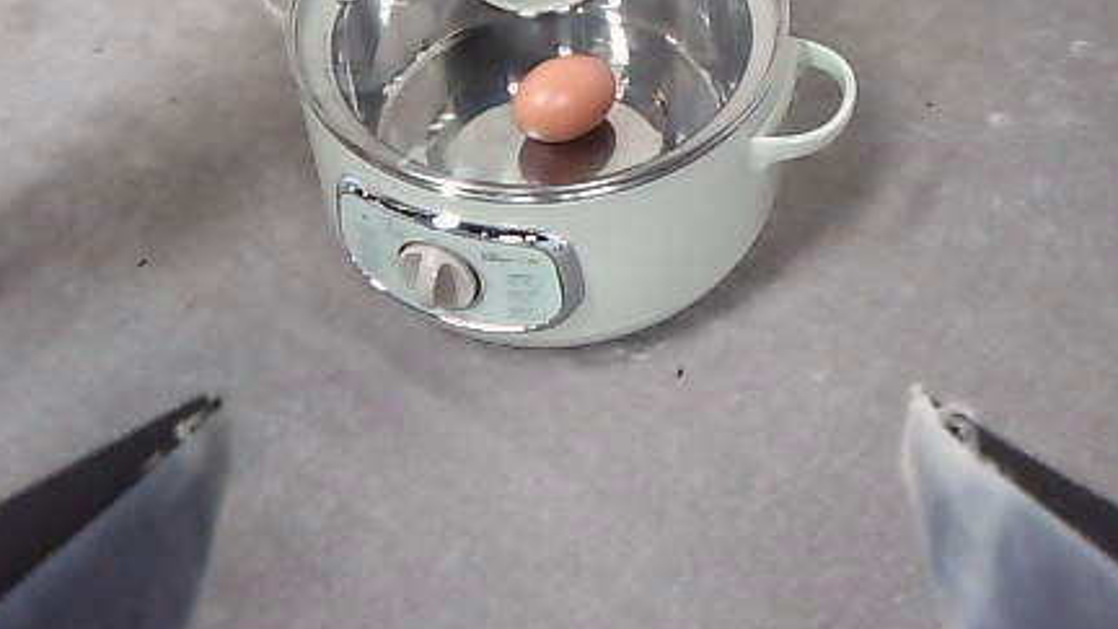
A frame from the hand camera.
For the reddish-brown egg, the width is 52 millimeters.
Looking through the camera, the reddish-brown egg is about 593 millimeters away.
